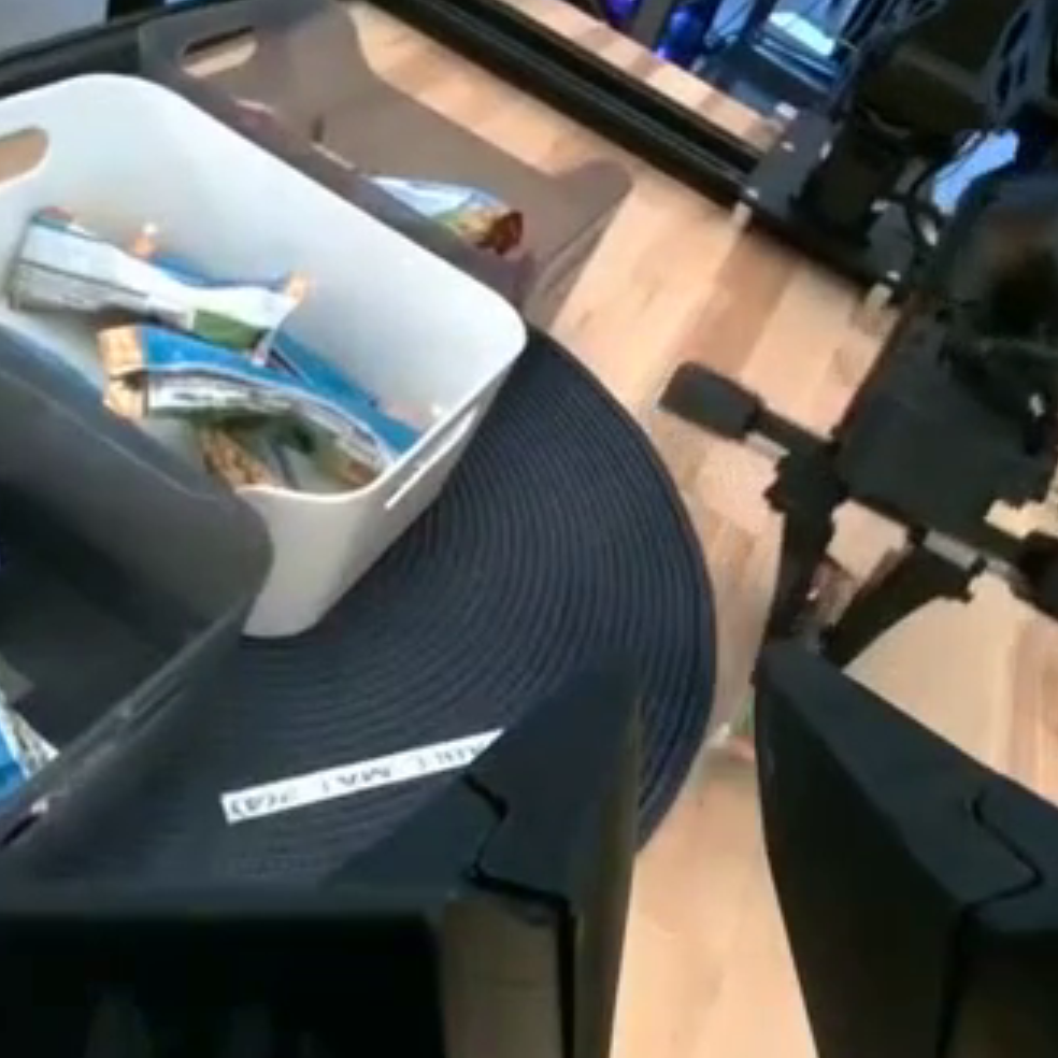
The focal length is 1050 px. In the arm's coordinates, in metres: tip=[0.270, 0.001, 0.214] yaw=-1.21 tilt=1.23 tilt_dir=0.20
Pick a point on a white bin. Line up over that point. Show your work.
White bin: pixel (143, 166)
Where the gripper would land: below the picture
Offset right in the picture ≈ -0.144 m
Offset up in the picture ≈ 0.328 m
Picture right, in the arm's axes = (cos(yaw), sin(yaw)) = (cos(-1.21), sin(-1.21)) = (0.353, -0.936)
Picture up, in the arm's axes = (-sin(yaw), cos(yaw)) = (0.936, 0.353)
Move = offset right × picture right + offset up × picture up = -0.144 × (0.353, -0.936) + 0.328 × (0.936, 0.353) = (0.256, 0.251) m
Goal = tip + move = (0.270, 0.001) + (0.256, 0.251) = (0.526, 0.252) m
Distance to move = √(0.256² + 0.251²) = 0.359 m
Lined up before moving (within 0.02 m)? 0.359 ≥ 0.02, so no
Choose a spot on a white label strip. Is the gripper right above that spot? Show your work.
White label strip: pixel (266, 798)
Where the gripper would land: below the picture
Offset right in the picture ≈ -0.027 m
Offset up in the picture ≈ 0.109 m
Picture right, in the arm's axes = (cos(yaw), sin(yaw)) = (cos(-1.21), sin(-1.21)) = (0.353, -0.936)
Picture up, in the arm's axes = (-sin(yaw), cos(yaw)) = (0.936, 0.353)
Move = offset right × picture right + offset up × picture up = -0.027 × (0.353, -0.936) + 0.109 × (0.936, 0.353) = (0.092, 0.064) m
Goal = tip + move = (0.270, 0.001) + (0.092, 0.064) = (0.362, 0.065) m
Distance to move = √(0.092² + 0.064²) = 0.112 m
Lined up (within 0.02 m)? 0.112 ≥ 0.02, so no
